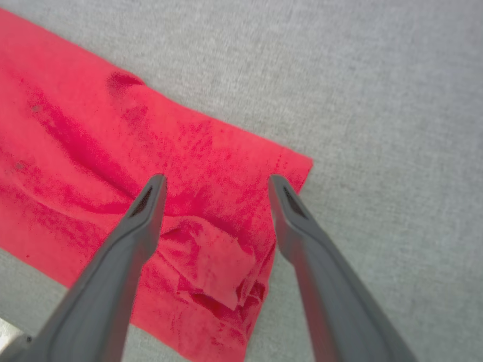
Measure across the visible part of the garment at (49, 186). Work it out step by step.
Actual size ≈ 13.9 cm
Endpoints: (16, 256), (109, 63)
Apparent size = √((109 - 16)² + (256 - 63)²) = 214 px
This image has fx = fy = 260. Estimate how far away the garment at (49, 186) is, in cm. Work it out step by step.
Distance = focal length · actual size / apparent size = 260 · 13.9 / 214 = 16.9 cm
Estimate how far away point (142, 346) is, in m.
0.148
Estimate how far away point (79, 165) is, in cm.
15.9
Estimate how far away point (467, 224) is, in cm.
13.4
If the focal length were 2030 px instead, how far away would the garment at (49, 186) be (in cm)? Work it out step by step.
Distance = focal length · actual size / apparent size = 2030 · 13.9 / 214 = 131.9 cm
